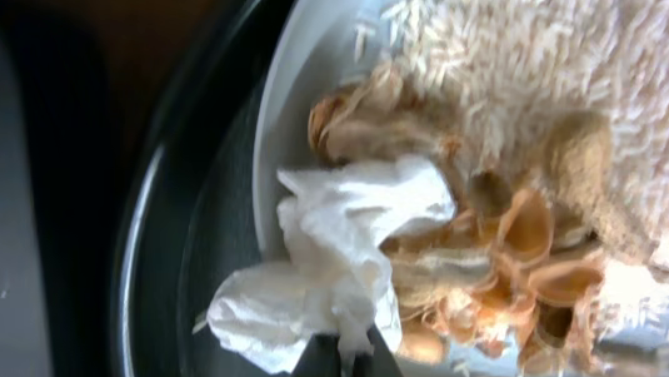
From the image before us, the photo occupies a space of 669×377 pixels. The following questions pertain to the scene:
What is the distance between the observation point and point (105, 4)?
0.12 meters

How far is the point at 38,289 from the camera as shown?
0.15m

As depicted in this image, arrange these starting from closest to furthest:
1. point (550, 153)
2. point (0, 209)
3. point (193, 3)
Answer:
point (550, 153) < point (193, 3) < point (0, 209)

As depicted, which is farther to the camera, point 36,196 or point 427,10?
point 36,196

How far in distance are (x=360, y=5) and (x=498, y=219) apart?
62 millimetres

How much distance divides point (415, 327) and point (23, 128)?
138mm

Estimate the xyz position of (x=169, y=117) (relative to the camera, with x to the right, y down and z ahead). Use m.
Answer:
(-0.045, -0.020, 0.114)

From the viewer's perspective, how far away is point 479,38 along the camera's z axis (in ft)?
0.33

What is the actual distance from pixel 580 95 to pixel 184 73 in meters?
0.10

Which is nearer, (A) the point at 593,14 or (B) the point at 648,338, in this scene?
(A) the point at 593,14

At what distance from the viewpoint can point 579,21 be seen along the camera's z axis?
0.09 metres

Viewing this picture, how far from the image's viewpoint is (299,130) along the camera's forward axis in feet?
0.37

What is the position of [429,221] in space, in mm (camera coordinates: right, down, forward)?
(22, 8, 94)

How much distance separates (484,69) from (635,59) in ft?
0.12

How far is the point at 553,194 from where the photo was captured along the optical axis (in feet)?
0.30

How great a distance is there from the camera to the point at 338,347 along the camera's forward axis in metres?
0.08

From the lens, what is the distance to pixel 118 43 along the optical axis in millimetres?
121

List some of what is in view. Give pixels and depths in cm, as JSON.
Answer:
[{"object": "white plate", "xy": [285, 105], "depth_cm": 10.8}, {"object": "crumpled white tissue", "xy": [331, 262], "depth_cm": 9.3}]
